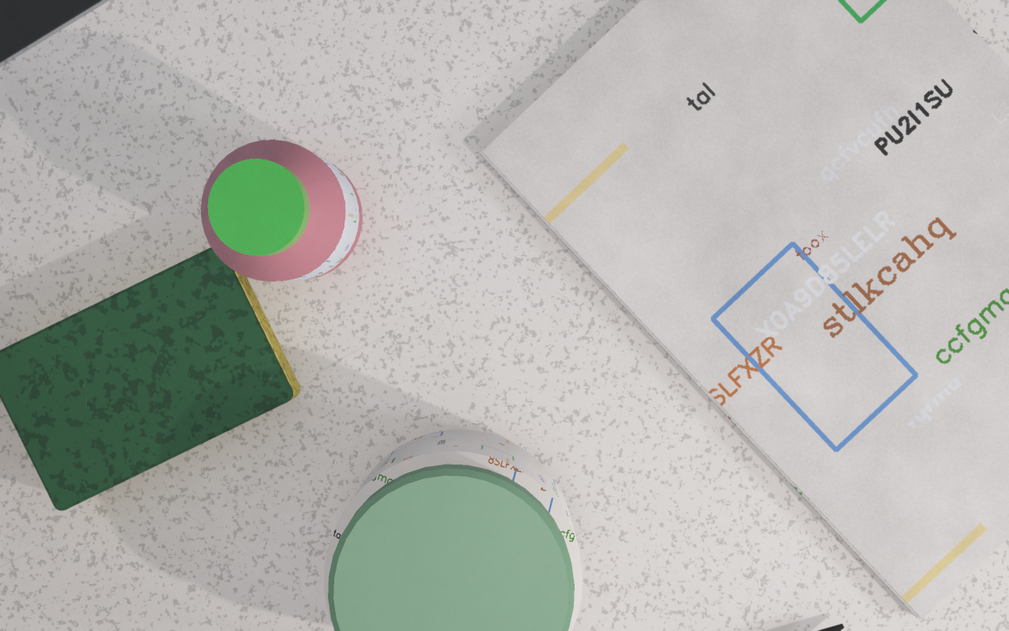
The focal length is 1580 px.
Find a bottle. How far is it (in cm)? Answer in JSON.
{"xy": [280, 212], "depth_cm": 48.9}
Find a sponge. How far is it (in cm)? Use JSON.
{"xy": [143, 378], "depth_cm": 56.8}
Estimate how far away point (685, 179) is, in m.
0.583
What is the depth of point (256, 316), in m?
0.572
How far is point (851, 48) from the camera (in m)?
0.581
